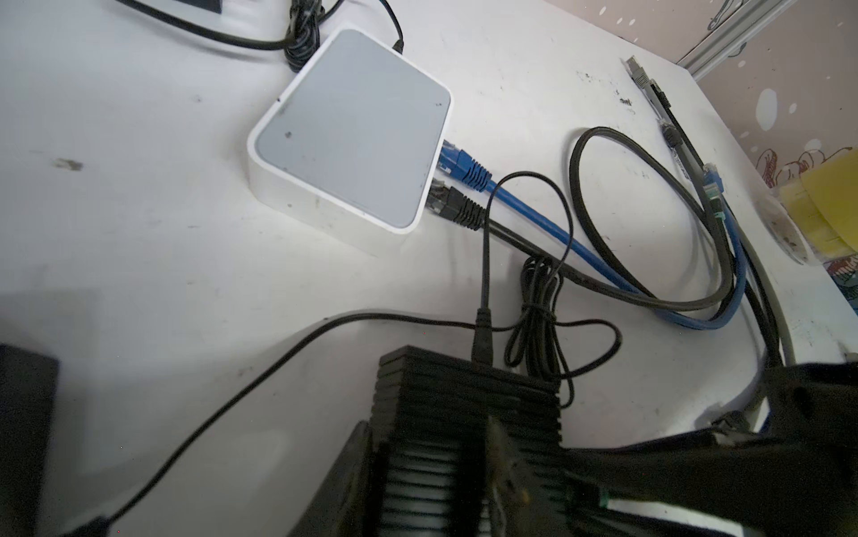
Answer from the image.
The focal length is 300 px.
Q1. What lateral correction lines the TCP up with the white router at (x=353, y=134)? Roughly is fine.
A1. Approximately 3cm to the left.

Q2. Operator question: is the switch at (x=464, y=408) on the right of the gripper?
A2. Yep

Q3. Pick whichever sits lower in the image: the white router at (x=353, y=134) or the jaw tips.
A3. The jaw tips are lower in the image.

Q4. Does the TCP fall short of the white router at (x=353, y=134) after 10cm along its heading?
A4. Nope

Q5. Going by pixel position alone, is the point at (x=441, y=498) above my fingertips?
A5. Nope.

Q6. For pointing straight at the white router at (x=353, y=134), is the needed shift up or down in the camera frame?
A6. Up, toward the white router at (x=353, y=134).

